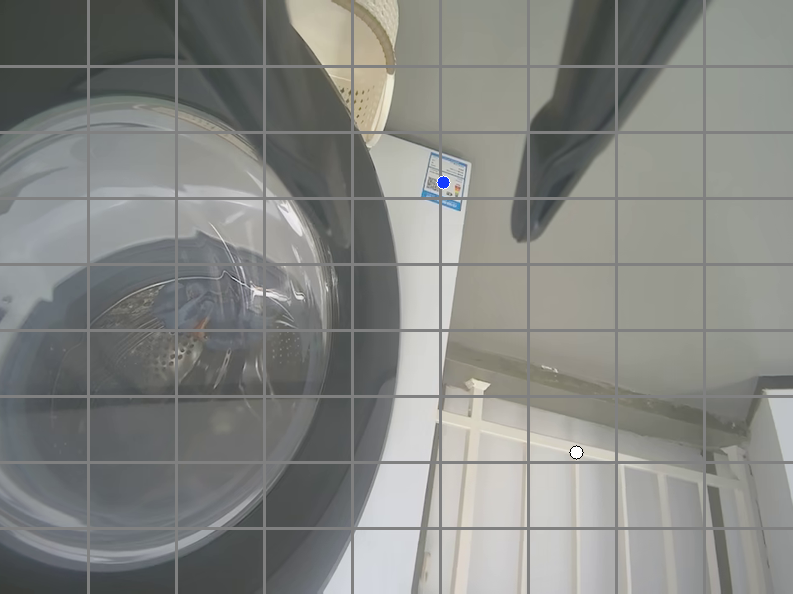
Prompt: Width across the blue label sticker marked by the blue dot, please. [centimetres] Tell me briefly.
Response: Just about 6.3cm.

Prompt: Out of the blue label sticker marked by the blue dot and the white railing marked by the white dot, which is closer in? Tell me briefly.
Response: Looks like the blue label sticker.

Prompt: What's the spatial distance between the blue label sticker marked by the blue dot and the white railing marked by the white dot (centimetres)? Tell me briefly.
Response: Approximately 99.6cm.

